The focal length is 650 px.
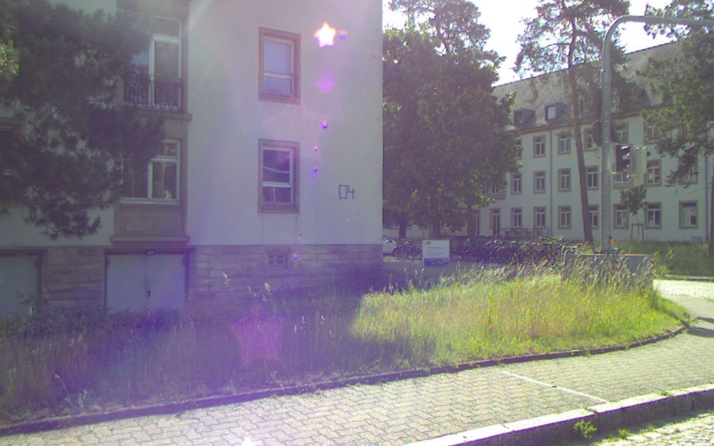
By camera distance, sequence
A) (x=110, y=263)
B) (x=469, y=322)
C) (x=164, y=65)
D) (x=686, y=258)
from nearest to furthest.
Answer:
(x=469, y=322), (x=110, y=263), (x=164, y=65), (x=686, y=258)

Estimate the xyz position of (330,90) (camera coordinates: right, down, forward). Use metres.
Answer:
(-0.95, -4.35, 21.89)

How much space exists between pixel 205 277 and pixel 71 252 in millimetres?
3974

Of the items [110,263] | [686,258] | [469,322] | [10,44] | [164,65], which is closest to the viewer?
[10,44]

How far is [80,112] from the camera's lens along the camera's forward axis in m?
10.3

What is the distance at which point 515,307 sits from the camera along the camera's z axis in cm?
883

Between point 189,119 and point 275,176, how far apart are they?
564 cm

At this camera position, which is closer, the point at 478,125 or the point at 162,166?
the point at 162,166

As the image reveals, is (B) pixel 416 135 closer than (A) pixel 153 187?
No

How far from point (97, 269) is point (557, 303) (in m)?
12.8

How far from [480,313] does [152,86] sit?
16.4m

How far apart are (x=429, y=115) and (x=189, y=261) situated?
61.8 feet

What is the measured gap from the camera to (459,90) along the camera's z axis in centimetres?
3491

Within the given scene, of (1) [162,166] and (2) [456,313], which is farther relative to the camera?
(1) [162,166]

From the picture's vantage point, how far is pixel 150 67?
18.4 meters

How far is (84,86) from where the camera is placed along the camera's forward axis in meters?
9.00

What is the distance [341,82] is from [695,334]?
14.9 meters

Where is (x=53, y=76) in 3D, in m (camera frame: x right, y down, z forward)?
(-4.25, -1.97, 8.68)

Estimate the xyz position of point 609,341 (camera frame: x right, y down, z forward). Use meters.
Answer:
(3.19, 1.44, 8.55)

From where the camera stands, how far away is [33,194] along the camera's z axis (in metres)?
11.6

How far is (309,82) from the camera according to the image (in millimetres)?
21488

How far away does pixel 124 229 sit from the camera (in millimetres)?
17809

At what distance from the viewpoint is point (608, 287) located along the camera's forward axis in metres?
11.9
